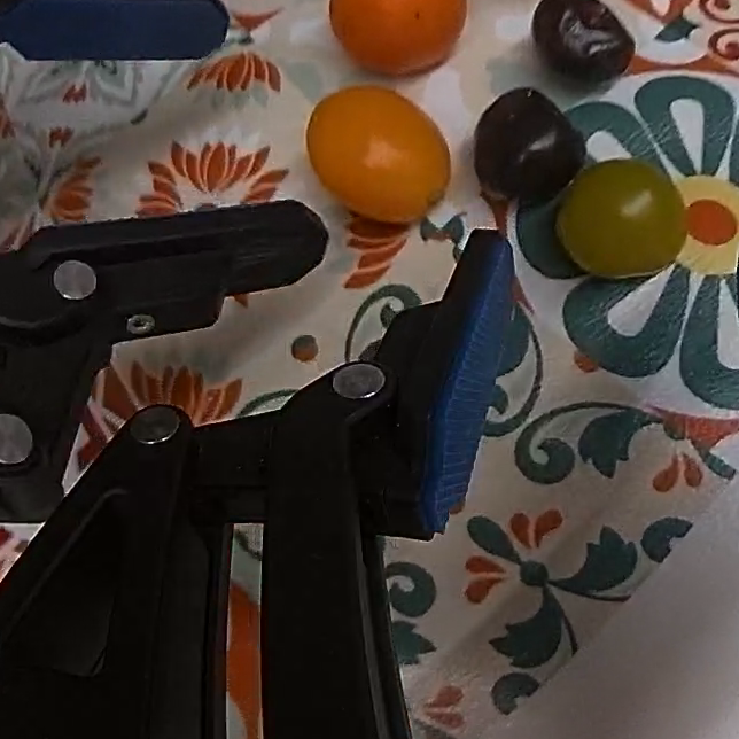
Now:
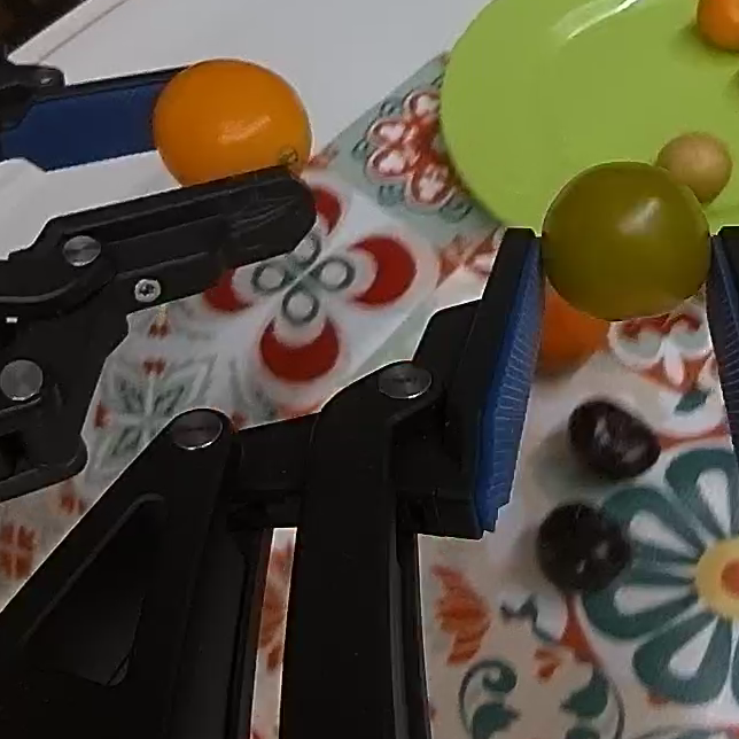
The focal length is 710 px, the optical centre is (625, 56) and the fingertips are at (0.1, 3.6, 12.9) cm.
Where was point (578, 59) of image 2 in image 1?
out of view
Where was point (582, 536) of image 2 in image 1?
[527, 135]
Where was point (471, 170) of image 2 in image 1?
out of view
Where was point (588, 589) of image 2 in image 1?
[524, 202]
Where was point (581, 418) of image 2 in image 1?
[548, 6]
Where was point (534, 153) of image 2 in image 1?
out of view
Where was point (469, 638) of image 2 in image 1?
[378, 257]
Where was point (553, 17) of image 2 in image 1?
out of view
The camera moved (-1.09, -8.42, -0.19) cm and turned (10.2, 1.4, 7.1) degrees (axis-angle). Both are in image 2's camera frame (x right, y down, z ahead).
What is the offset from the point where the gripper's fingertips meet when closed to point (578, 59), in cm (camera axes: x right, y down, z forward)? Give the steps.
Same point in image 1: out of view, so can't triangulate
Depth ≈ 34.2 cm
Right of the camera = (x - centre x) * depth / focal length = (578 - 625) * 34.2 / 710 = -2.3 cm
Down from the camera = (y - centre y) * depth / focal length = (59 - 56) * 34.2 / 710 = 0.1 cm
Offset = (right, down, depth) - fingertips = (-2.3, 0.1, 34.2) - (0.1, 3.6, 12.9) = (-2.4, -3.5, 21.3) cm
Between the fingers? no
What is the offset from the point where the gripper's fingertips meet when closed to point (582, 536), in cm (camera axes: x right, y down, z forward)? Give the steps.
Same point in image 1: (527, 135)
Lens distortion: too large to triangulate
Depth ≈ 16.1 cm
Right of the camera ≈ -1.2 cm
Down from the camera ≈ 13.1 cm
Offset = (right, down, depth) - fingertips = (-1.2, 13.1, 16.1) - (0.1, 3.6, 12.9) = (-1.3, 9.5, 3.2) cm
Between the fingers? no
